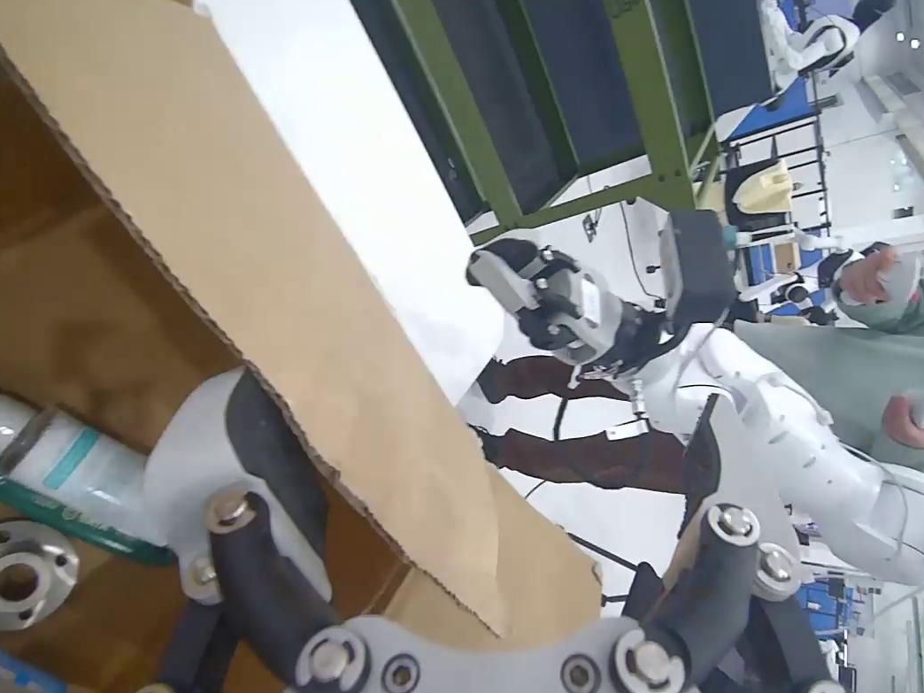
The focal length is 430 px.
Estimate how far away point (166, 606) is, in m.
0.248
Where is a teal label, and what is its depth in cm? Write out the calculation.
Pixel: (88, 436)
Endpoints: (49, 488), (93, 430)
Span in the image = √((93 − 49)² + (488 − 430)²) = 73 px
Actual span ≈ 3.3 cm
Depth = focal length × actual span ÷ span in the image = 430 × 3.3 ÷ 73 = 19.4 cm
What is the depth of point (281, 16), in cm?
32.5
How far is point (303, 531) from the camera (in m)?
0.085
